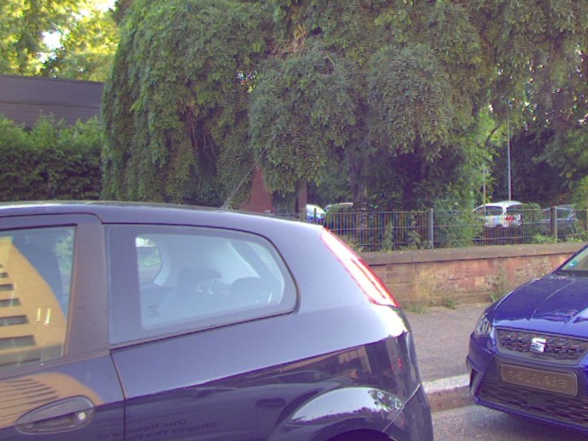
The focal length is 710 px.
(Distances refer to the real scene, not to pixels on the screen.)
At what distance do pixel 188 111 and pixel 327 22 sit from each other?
245 centimetres

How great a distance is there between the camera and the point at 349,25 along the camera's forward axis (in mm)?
9104

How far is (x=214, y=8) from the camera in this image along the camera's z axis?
9707mm

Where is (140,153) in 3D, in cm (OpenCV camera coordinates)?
(-216, -92, 1015)

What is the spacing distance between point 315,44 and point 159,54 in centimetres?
213

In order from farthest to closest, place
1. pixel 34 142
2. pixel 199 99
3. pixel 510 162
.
pixel 510 162 → pixel 34 142 → pixel 199 99

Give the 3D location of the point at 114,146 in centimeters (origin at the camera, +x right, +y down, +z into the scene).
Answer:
(-265, -107, 1070)

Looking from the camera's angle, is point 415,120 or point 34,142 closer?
point 415,120

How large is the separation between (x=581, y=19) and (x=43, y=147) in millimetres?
10129

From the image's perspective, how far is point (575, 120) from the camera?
3732 cm

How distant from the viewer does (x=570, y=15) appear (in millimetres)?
8573

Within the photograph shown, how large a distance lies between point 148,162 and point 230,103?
4.62 feet

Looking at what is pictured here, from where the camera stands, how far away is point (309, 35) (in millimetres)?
9160

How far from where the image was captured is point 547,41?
8.77m

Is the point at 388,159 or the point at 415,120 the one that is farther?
the point at 388,159

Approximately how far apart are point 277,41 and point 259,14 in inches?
19.7

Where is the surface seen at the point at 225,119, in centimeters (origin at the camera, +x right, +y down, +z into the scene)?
(-94, -135, 980)

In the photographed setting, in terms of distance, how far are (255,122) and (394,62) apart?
1845mm

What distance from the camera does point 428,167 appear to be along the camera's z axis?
1102 cm

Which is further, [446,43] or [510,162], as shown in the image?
[510,162]

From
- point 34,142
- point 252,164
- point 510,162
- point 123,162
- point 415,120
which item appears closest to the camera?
point 415,120

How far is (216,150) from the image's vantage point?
975 cm

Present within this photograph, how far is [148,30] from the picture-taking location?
9.80m
